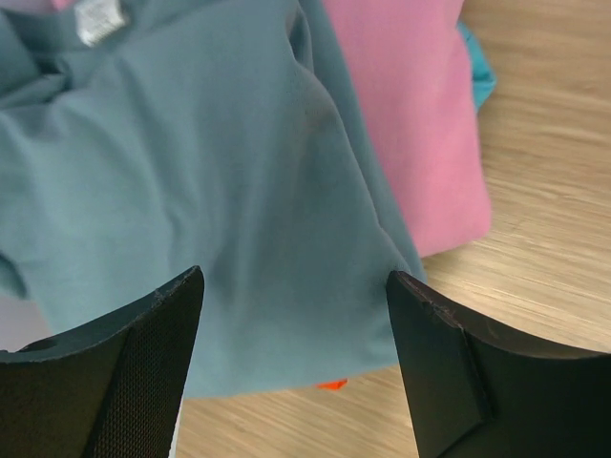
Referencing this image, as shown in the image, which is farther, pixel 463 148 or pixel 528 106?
pixel 528 106

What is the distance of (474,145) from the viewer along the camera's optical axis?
0.173 metres

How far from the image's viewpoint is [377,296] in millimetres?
162

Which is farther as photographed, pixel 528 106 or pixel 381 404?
pixel 381 404

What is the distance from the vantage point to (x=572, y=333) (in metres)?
0.211

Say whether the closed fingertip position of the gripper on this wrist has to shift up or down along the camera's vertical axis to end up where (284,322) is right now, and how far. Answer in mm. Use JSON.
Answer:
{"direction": "down", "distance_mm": 25}

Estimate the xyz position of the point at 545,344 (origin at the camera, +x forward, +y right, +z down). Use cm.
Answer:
(7.5, 4.8, 2.3)

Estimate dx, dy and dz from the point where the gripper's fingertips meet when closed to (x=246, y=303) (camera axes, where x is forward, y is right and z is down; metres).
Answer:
(0.028, -0.025, 0.016)

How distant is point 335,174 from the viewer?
0.155 m

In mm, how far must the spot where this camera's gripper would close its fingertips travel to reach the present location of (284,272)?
21

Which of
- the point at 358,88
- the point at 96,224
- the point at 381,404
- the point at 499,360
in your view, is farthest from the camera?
the point at 381,404

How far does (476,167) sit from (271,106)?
0.099 metres

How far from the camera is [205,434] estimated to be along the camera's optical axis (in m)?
0.328

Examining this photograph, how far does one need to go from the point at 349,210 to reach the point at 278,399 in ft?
0.656

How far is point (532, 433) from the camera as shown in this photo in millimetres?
63

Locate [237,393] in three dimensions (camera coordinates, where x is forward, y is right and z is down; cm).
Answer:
(19.7, -3.7, 8.6)

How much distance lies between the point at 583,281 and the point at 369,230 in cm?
13.8

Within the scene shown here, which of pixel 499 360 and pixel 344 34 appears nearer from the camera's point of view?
pixel 499 360

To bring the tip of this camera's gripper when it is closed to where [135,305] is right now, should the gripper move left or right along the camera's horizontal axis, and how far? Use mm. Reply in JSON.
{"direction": "left", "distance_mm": 45}

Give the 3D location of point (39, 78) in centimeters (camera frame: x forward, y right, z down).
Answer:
(19.3, -13.9, -7.9)

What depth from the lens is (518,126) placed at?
20.0 centimetres

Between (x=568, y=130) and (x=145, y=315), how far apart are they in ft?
0.708

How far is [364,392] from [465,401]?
0.200 m

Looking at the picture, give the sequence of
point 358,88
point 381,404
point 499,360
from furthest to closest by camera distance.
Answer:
point 381,404 → point 358,88 → point 499,360

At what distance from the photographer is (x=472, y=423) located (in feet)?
0.257

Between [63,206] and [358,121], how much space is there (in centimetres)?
15.4

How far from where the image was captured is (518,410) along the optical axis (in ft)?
0.205
